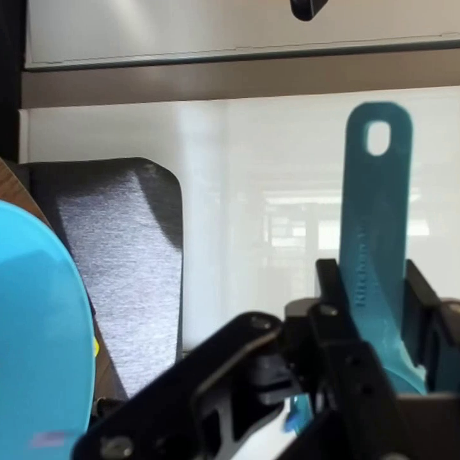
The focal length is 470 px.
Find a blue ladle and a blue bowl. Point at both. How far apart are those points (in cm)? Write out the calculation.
Blue ladle: pixel (377, 186), depth ≈ 15.8 cm
Blue bowl: pixel (30, 306), depth ≈ 25.2 cm
Gap across the image ≈ 17.7 cm
Depth gap = 25.2 - 15.8 = 9.4 cm
Total distance = √(gap across the image² + depth gap²) = √(17.7² + 9.4²) = 20.0 cm
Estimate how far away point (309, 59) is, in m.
1.44
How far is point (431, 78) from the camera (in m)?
1.34
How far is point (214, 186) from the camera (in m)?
1.36
